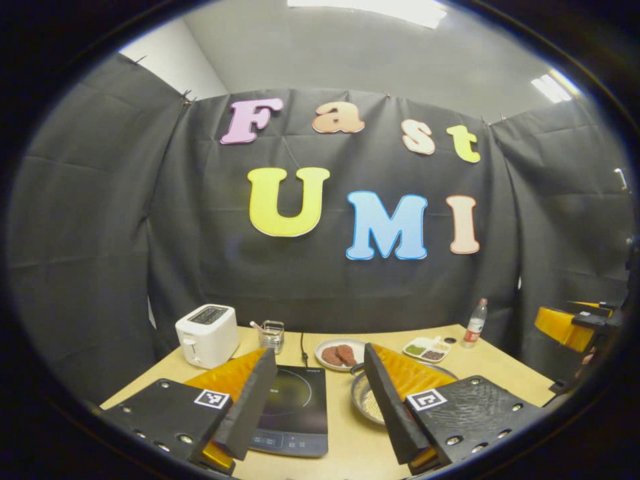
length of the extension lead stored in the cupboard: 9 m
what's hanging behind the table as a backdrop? there's black fabric hung around the table, with big colorful letters on it.
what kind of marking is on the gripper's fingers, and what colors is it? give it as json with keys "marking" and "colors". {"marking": "square fiducial tag", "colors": ["black", "white"]}
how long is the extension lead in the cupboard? 9 m
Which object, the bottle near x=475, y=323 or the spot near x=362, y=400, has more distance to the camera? The bottle is more distant.
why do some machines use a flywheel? a flywheel stores rotational energy so the machine keeps turning at a steadier speed.
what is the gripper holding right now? nothing, it's empty
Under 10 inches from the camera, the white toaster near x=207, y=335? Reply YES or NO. NO
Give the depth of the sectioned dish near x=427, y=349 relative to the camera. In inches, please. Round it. It's roughly 25 inches from the lens.
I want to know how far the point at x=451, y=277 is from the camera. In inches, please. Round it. Estimated at 35 inches.
